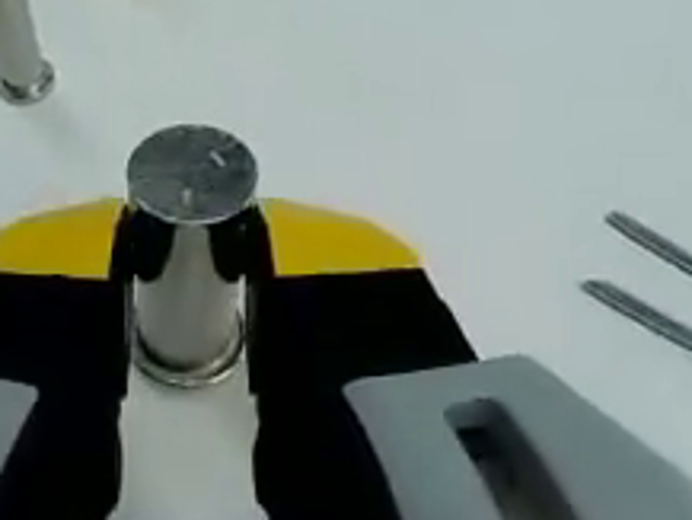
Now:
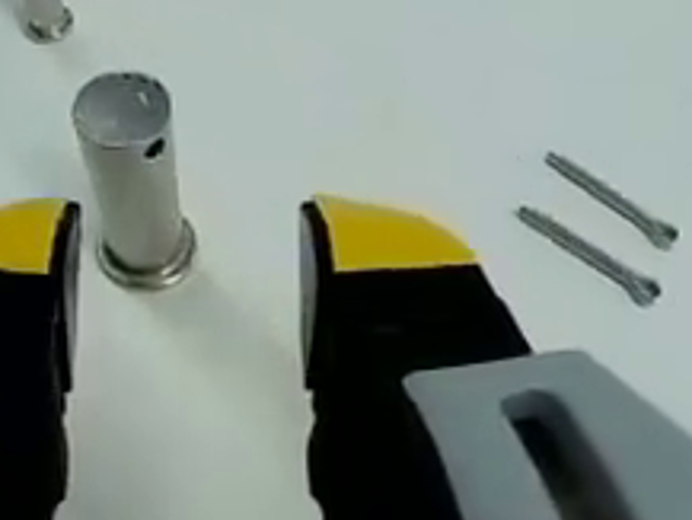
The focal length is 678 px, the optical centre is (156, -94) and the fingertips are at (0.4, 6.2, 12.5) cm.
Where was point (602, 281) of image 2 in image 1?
[673, 350]
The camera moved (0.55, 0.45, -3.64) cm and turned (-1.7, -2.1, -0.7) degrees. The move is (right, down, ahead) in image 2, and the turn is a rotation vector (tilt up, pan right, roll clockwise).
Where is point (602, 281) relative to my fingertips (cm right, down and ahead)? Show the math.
Match in image 1: (673, 350)
Lens distortion: too large to triangulate
Depth by eye ≈ 13.5 cm
Right of the camera ≈ 12.3 cm
Down from the camera ≈ 10.3 cm
From the fingertips = (right, down, depth) - fingertips = (12.3, 10.3, 13.5) - (0.4, 6.2, 12.5) = (11.9, 4.1, 1.0) cm
Would the fingertips close on that exact spot? no
